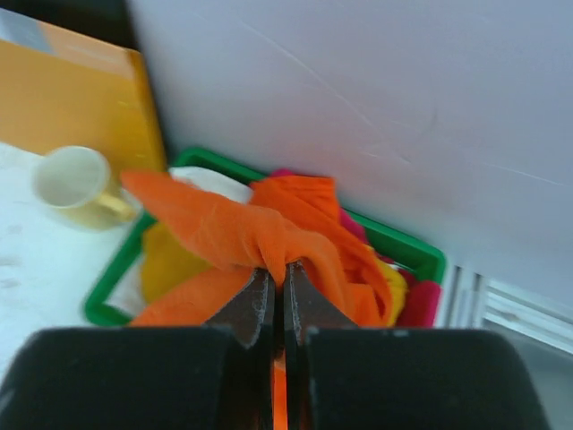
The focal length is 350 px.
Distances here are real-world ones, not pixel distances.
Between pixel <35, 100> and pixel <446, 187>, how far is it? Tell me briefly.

From pixel <446, 187> to pixel <35, 100> it is 47.2 cm.

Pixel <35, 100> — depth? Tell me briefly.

Pixel <35, 100> is at a depth of 40.8 cm.

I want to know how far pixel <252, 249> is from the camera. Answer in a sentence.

From where the picture was taken, pixel <252, 249> is about 12.9 cm away.

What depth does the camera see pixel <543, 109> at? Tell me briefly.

Looking through the camera, pixel <543, 109> is about 23.1 cm away.

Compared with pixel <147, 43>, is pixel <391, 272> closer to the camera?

no

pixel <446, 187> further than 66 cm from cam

no

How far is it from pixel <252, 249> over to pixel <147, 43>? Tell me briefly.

Going straight from pixel <252, 249> to pixel <147, 43> covers 29.5 cm.

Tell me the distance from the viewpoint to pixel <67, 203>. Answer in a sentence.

Relative to the camera, pixel <67, 203> sits at a depth of 40.5 cm.

